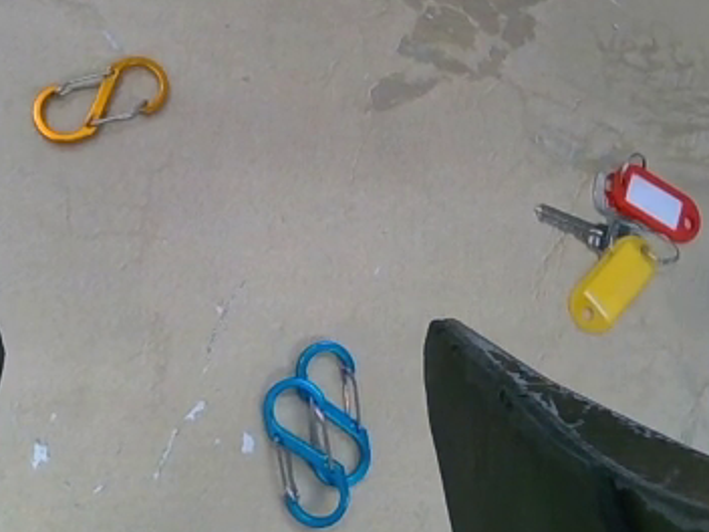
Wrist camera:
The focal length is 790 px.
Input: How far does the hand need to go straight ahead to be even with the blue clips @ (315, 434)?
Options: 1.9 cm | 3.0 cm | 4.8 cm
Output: 4.8 cm
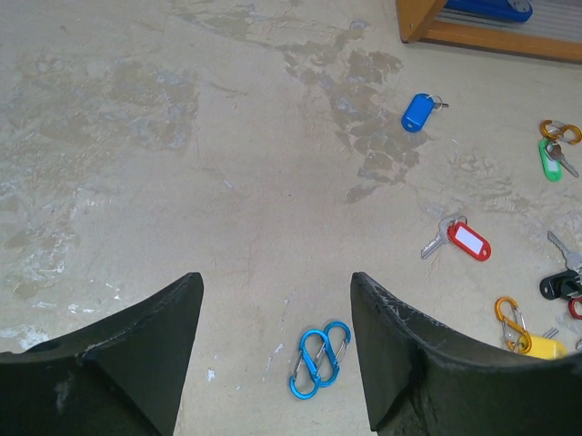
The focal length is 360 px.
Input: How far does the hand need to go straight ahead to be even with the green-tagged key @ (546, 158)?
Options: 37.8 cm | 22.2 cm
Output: 22.2 cm
